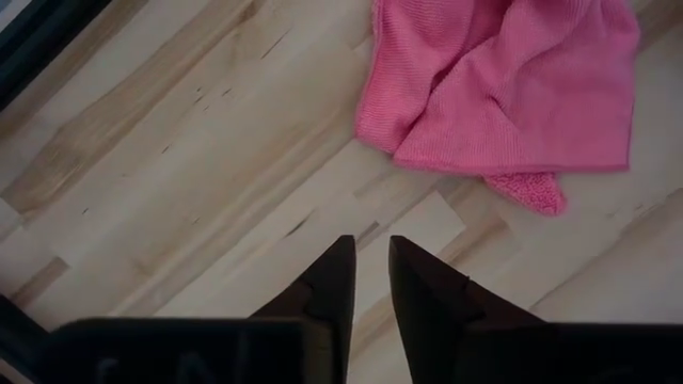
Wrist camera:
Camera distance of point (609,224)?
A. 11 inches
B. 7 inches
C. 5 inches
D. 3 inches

A.

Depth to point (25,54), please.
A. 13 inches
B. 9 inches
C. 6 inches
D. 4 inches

B.

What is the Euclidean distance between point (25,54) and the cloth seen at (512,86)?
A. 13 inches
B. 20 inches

A.

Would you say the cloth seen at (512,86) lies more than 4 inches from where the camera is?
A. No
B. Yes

B.

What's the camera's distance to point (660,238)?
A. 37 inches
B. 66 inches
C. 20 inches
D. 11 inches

D.

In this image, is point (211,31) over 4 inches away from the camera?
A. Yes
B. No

A.

